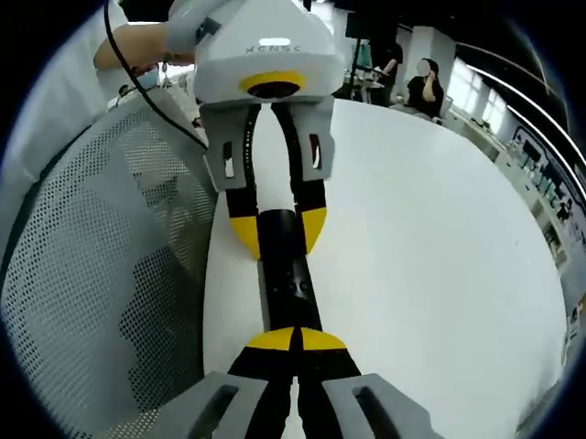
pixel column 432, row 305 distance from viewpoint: 15.4 centimeters
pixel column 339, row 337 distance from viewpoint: 14.0 centimeters
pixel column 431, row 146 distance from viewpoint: 40.3 centimeters
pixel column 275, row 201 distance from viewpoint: 22.7 centimeters
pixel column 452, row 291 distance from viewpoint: 16.2 centimeters
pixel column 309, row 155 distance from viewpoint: 13.2 centimeters
